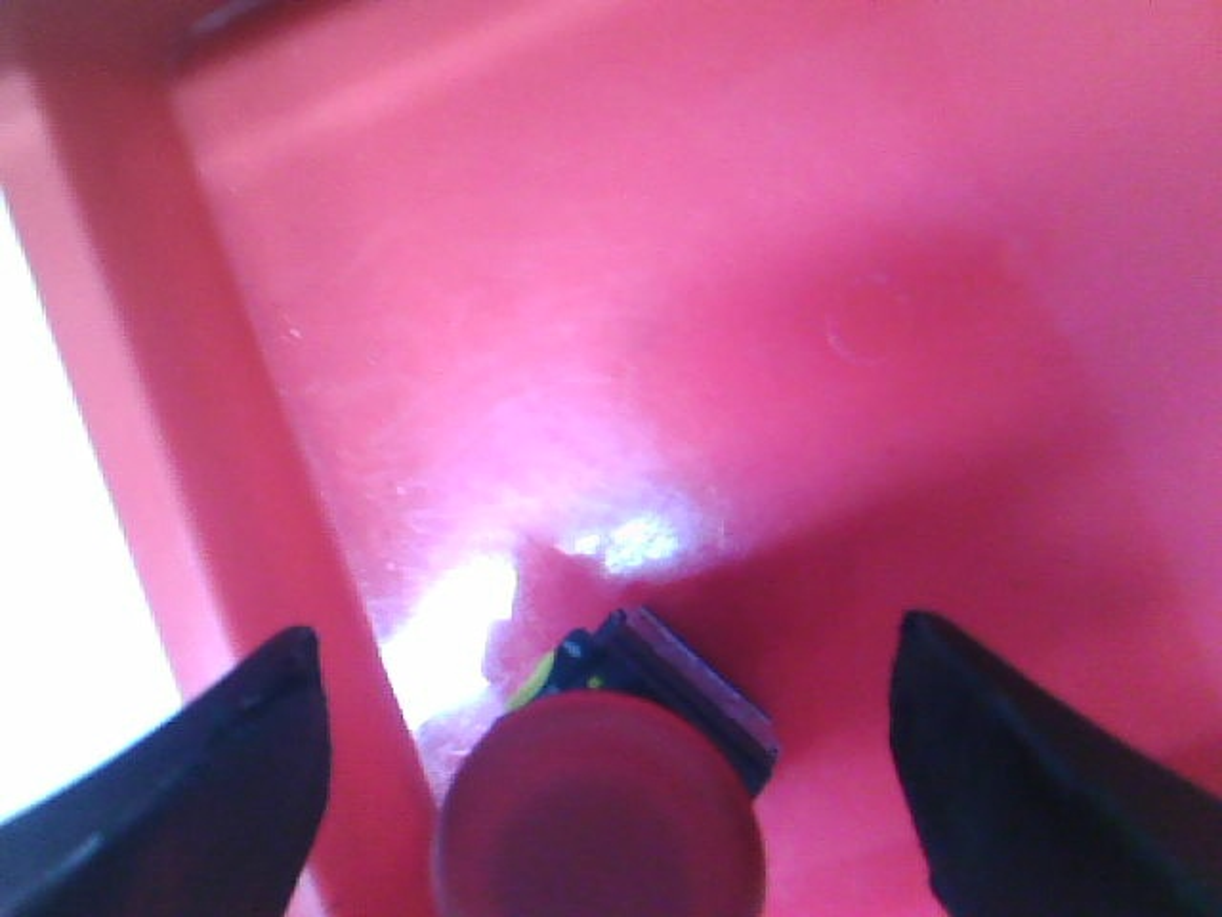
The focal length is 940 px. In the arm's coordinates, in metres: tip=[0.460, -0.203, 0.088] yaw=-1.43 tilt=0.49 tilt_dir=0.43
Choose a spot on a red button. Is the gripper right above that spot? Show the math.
Red button: at (602, 805)
Going straight down, the gripper lands at: (629, 694)
Offset right in the picture ≈ 0.000 m
Offset up in the picture ≈ -0.009 m
Picture right, in the arm's axes = (cos(yaw), sin(yaw)) = (cos(-1.43), sin(-1.43)) = (0.140, -0.990)
Picture up, in the arm's axes = (-sin(yaw), cos(yaw)) = (0.990, 0.140)
Move = offset right × picture right + offset up × picture up = 0.000 × (0.140, -0.990) + (-0.009) × (0.990, 0.140) = (-0.009, -0.001) m
Goal = tip + move = (0.460, -0.203) + (-0.009, -0.001) = (0.451, -0.204) m
Distance to move = √((-0.009)² + (-0.001)²) = 0.009 m
Lined up (within 0.02 m)? 0.009 < 0.02, so yes
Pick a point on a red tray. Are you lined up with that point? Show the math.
Red tray: at (802, 308)
Going straight down, the gripper lands at: (629, 694)
Offset right in the picture ≈ 0.026 m
Offset up in the picture ≈ 0.061 m
Picture right, in the arm's axes = (cos(yaw), sin(yaw)) = (cos(-1.43), sin(-1.43)) = (0.140, -0.990)
Picture up, in the arm's axes = (-sin(yaw), cos(yaw)) = (0.990, 0.140)
Move = offset right × picture right + offset up × picture up = 0.026 × (0.140, -0.990) + 0.061 × (0.990, 0.140) = (0.064, -0.017) m
Goal = tip + move = (0.460, -0.203) + (0.064, -0.017) = (0.524, -0.220) m
Distance to move = √(0.064² + (-0.017)²) = 0.066 m
Lined up (within 0.02 m)? 0.066 ≥ 0.02, so no
